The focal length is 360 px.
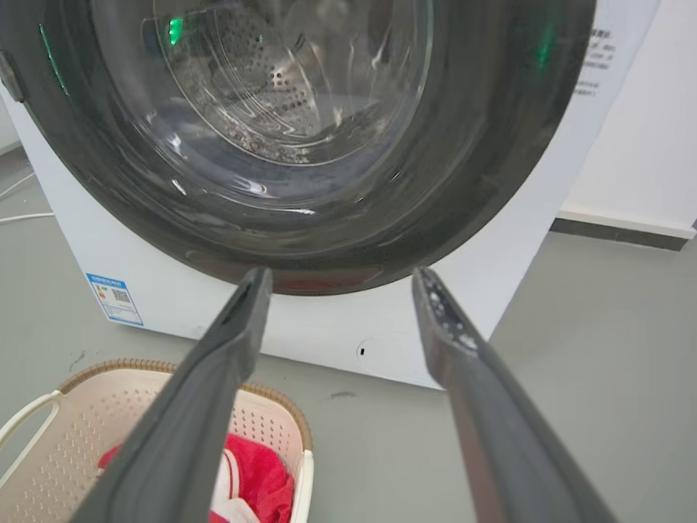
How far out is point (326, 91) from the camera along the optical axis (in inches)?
13.36

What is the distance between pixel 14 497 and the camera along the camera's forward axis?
0.326 metres

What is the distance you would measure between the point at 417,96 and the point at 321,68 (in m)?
0.102

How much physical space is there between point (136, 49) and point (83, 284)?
587 millimetres

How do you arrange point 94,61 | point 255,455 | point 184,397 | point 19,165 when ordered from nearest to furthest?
point 184,397 → point 94,61 → point 255,455 → point 19,165

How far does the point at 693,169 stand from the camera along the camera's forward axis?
0.829 metres

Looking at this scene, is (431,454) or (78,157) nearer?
(78,157)

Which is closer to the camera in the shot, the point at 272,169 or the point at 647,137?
the point at 272,169

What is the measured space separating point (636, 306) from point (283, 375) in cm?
79.4

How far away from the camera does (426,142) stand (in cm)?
29.5

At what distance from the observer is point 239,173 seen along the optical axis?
39.0 cm

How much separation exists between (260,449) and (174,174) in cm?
35.4

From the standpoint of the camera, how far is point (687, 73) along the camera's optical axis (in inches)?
27.90

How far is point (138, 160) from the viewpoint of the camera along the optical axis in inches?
14.29

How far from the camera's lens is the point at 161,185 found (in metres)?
0.375

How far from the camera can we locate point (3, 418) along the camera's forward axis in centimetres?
49.0

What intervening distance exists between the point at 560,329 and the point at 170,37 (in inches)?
31.95

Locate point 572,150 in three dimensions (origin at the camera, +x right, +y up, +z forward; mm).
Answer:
(193, 96, 310)

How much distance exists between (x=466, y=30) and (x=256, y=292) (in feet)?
0.799

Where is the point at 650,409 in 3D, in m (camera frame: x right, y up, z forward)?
(0.523, -0.256, 0.615)

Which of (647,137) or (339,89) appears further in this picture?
(647,137)

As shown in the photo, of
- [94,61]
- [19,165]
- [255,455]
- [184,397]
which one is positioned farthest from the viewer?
[19,165]

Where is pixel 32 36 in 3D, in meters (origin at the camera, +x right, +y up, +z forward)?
(-0.282, 0.201, 0.289)
